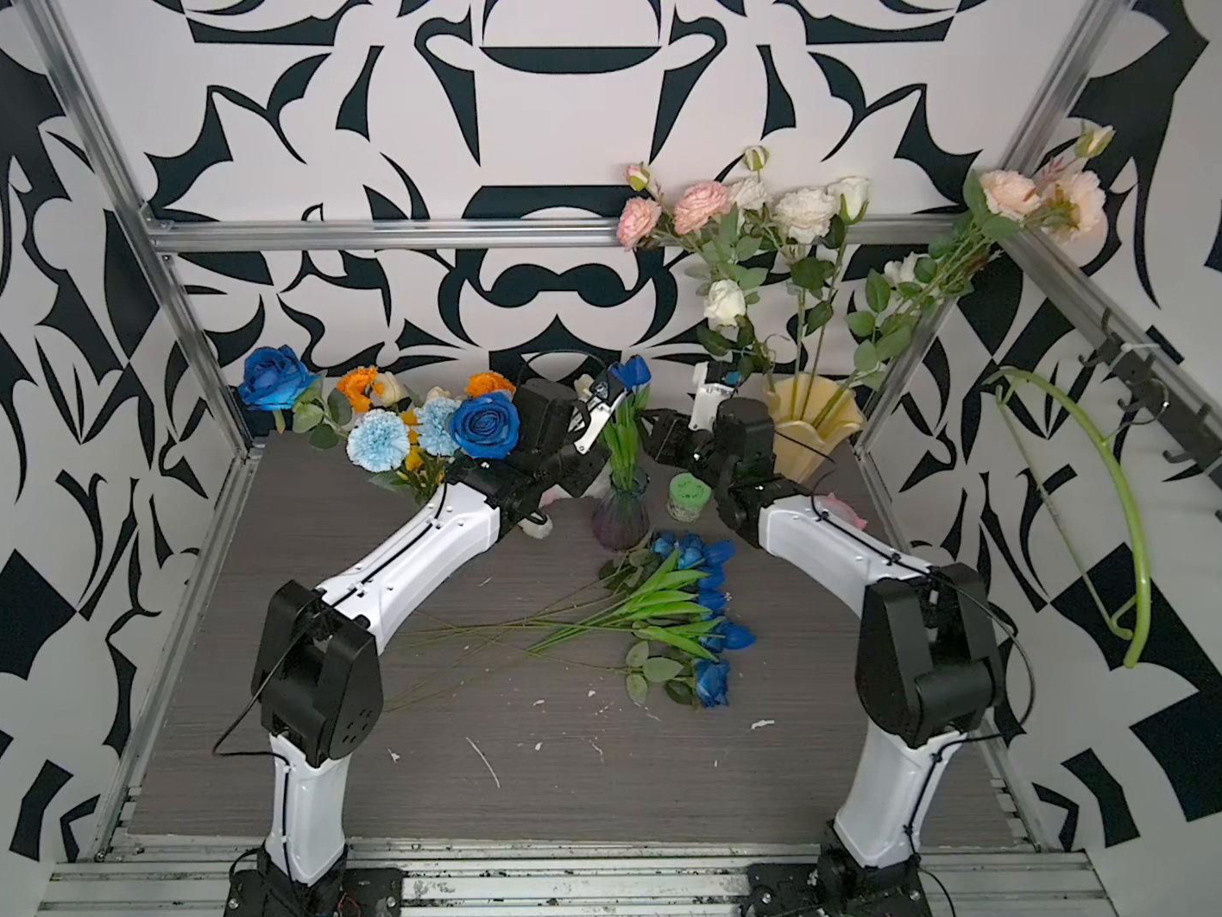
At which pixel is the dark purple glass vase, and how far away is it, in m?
(621, 520), 1.033 m
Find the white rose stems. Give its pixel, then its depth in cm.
(791, 235), 89.5 cm
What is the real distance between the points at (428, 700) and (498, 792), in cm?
15.7
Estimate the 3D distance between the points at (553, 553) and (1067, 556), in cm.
66.9
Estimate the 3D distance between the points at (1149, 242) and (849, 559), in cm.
53.2
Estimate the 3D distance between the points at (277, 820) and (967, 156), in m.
1.17
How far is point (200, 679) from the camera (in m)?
0.94
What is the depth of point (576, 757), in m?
0.87
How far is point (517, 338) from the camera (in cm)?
110.9
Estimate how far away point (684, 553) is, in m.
0.97
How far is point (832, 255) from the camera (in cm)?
93.6
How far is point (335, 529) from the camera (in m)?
1.10
